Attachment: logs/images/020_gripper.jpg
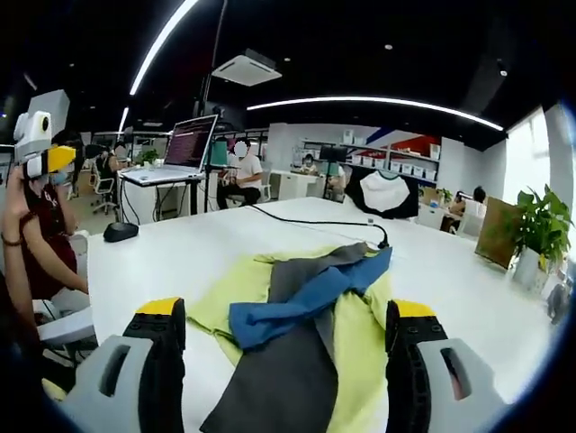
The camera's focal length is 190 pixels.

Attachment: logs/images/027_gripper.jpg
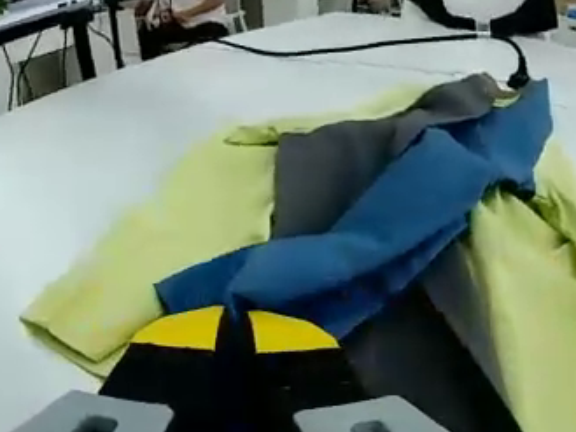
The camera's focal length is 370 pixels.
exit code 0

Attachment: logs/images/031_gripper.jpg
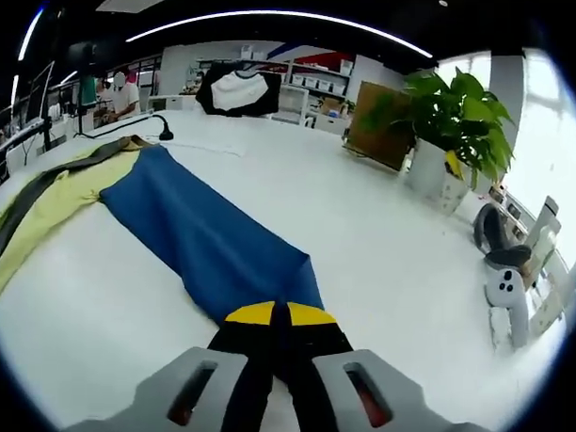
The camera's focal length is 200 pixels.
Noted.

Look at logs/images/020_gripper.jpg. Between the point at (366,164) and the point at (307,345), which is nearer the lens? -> the point at (307,345)
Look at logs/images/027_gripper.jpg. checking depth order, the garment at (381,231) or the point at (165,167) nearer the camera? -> the garment at (381,231)
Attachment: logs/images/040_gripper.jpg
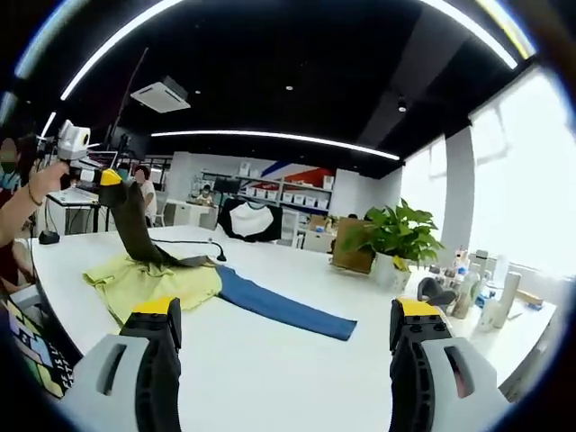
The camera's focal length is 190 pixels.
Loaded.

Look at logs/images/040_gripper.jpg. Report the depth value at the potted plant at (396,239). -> ~62.4 centimeters
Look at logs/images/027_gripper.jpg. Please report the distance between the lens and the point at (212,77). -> ~41.8 centimeters
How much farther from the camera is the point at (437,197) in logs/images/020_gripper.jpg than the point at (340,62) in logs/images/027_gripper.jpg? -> 174.5 centimeters
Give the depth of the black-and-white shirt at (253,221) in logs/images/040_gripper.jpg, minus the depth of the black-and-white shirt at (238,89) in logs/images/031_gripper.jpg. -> 45.8 centimeters
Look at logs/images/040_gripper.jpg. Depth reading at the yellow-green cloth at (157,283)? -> ~34.4 centimeters
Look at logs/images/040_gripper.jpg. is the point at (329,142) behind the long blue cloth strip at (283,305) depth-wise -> yep
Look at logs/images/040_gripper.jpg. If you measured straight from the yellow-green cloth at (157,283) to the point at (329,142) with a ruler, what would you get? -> ~398.0 centimeters
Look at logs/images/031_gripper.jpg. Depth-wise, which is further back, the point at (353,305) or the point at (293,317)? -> the point at (353,305)
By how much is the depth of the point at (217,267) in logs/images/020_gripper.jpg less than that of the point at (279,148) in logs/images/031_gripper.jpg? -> 14.0 centimeters
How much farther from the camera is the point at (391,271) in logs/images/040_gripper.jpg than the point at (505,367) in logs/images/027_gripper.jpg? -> 51.8 centimeters
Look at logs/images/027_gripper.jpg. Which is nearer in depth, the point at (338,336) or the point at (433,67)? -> the point at (338,336)
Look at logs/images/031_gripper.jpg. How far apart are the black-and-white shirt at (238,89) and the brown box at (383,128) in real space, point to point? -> ~76.8 centimeters
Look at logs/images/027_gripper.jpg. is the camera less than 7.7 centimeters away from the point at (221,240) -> nope
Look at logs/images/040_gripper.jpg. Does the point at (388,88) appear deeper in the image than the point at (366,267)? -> yep
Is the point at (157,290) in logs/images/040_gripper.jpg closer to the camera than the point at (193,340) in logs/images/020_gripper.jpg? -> nope
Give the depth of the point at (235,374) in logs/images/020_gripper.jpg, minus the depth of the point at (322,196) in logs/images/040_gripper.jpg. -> -515.7 centimeters
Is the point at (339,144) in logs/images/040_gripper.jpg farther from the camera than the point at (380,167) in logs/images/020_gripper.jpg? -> nope
